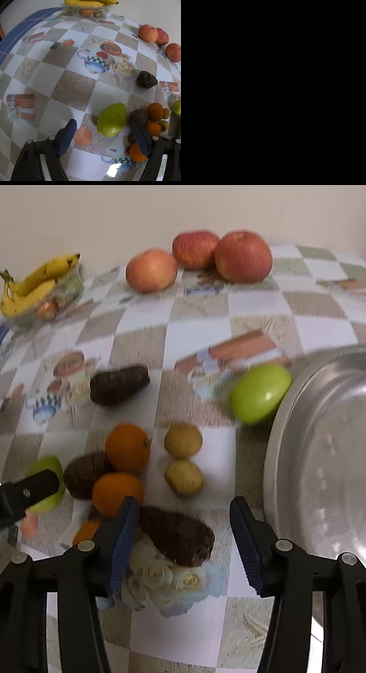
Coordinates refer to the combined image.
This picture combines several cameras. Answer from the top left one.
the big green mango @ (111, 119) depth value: 10.8 centimeters
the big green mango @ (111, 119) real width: 3.8 centimeters
